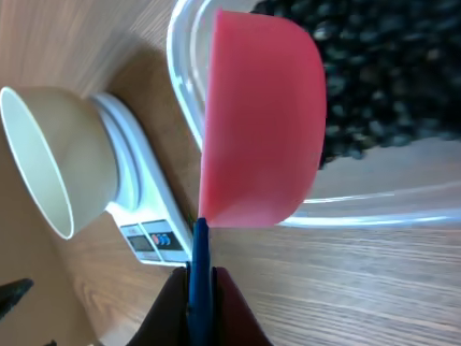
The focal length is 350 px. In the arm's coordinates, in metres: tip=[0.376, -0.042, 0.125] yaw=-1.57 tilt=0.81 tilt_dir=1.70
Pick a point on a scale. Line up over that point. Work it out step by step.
Scale: at (142, 208)
Spot straight below the gripper: (397, 132)
Error right in the image: about -0.222 m
Error up in the image: about -0.167 m
Image right, in the arm's axes = (cos(yaw), sin(yaw)) = (cos(-1.57), sin(-1.57)) = (0.001, -1.000)
Image up, in the arm's axes = (-sin(yaw), cos(yaw)) = (1.000, 0.001)
Move = error right * image right + error up * image up = -0.222 * (0.001, -1.000) + (-0.167) * (1.000, 0.001) = (-0.167, 0.222) m
Target = tip + move = (0.376, -0.042) + (-0.167, 0.222) = (0.209, 0.180) m
Length of the move = sqrt((-0.167)^2 + 0.222^2) = 0.278 m
Already lined up (within 0.02 m)? 0.278 >= 0.02, so no
